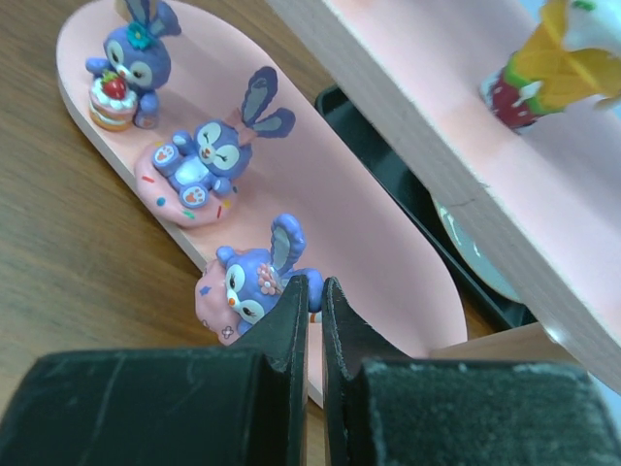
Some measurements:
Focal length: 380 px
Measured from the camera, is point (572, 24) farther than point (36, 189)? no
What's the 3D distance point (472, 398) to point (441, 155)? 0.091 metres
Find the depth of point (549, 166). 0.137 metres
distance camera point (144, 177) 0.215 metres
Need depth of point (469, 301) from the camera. 0.387 metres
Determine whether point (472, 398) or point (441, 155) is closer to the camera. point (472, 398)
